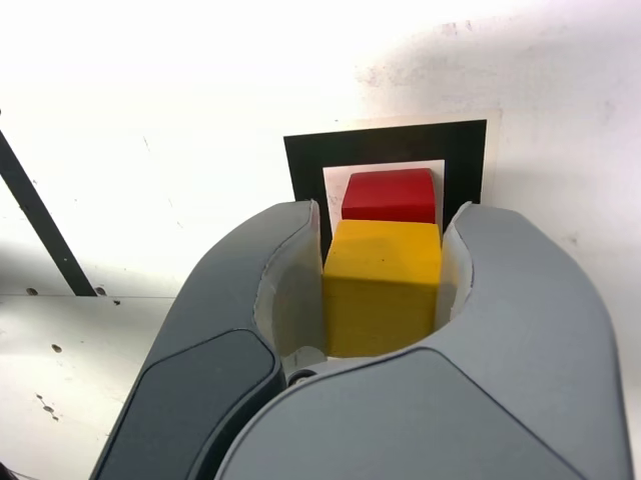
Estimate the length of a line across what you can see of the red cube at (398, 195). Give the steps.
True size ~ 4.0 cm
Edge pixels: (345, 195), (434, 195)
Apparent size = 434 - 345 = 89 px
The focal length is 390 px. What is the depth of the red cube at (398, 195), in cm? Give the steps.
Distance = focal length * true size / apparent size = 390 * 4.0 / 89 = 17.5 cm
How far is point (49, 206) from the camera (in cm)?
25.5
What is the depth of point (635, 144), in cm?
17.3
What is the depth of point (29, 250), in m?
0.28
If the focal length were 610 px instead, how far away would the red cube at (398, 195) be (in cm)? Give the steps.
Distance = focal length * true size / apparent size = 610 * 4.0 / 89 = 27.4 cm
